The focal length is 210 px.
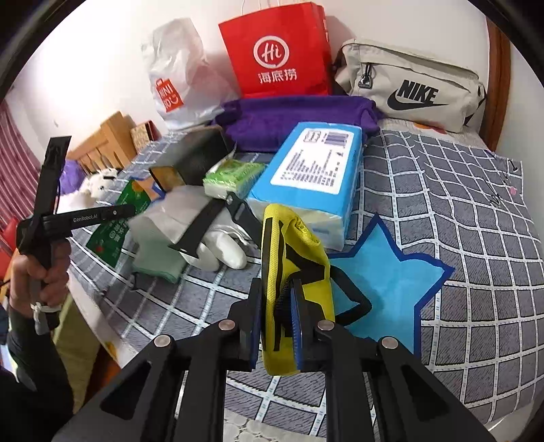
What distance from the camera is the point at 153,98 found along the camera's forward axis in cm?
46.4

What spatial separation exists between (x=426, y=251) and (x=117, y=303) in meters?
0.361

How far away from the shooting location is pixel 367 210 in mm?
220

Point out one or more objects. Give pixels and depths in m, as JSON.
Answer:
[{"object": "green packet", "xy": [115, 224], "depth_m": 0.224}, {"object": "blue tissue pack", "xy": [316, 177], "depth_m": 0.184}, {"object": "light blue star", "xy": [390, 282], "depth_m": 0.162}, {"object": "green tissue pack", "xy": [235, 173], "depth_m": 0.248}, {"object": "white glove", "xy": [221, 248], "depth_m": 0.202}]

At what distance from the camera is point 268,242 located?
12.1 cm

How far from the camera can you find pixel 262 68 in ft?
1.260

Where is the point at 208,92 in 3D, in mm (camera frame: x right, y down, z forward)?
(-173, -354, 427)

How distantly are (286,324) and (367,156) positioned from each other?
10.69 inches

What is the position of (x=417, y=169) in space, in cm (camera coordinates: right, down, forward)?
(19.4, -8.5, 23.1)

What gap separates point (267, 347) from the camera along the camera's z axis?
9.9 cm

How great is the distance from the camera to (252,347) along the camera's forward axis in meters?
0.070

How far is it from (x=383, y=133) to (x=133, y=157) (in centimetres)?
107.7

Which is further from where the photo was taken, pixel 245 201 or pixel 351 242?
pixel 245 201

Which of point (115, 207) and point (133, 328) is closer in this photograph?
point (133, 328)

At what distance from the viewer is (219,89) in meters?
0.441

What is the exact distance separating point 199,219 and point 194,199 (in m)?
0.046

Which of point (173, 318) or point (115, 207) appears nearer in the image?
point (173, 318)

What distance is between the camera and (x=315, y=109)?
1.336 feet
